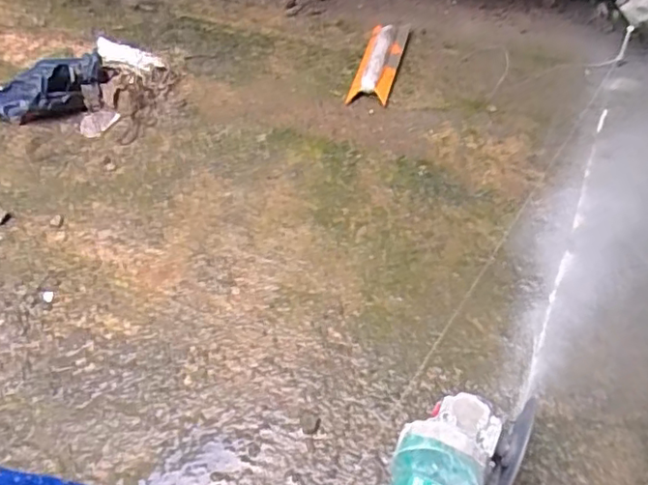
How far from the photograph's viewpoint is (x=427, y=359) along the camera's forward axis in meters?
0.584

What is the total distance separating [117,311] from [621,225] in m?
0.569

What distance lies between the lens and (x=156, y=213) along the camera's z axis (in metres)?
0.745

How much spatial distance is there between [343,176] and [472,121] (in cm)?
19.0

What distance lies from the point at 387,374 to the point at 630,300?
0.855ft

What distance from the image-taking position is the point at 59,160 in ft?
2.699

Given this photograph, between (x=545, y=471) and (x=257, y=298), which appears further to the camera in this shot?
(x=257, y=298)

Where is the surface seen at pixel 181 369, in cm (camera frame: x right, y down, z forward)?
(-14.6, 13.0, 60.9)

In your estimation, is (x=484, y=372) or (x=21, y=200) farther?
(x=21, y=200)

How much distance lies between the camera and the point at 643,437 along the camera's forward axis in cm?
52.6

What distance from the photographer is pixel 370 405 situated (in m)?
0.568

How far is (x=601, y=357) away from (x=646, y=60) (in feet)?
1.557

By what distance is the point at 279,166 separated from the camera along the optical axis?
30.41 inches

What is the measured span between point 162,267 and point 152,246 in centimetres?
3.4

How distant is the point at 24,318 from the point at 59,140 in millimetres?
296

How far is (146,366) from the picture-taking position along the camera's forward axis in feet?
2.012

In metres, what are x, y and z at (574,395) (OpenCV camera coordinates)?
(0.233, 0.142, 0.553)

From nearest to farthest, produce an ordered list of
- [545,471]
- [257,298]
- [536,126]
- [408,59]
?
[545,471], [257,298], [536,126], [408,59]

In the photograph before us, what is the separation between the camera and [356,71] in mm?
861

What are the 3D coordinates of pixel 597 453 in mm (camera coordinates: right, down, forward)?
(239, 185, 522)

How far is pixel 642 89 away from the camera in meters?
0.792

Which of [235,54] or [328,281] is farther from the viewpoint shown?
[235,54]

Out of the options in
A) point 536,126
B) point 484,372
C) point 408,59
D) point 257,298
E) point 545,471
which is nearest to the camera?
point 545,471
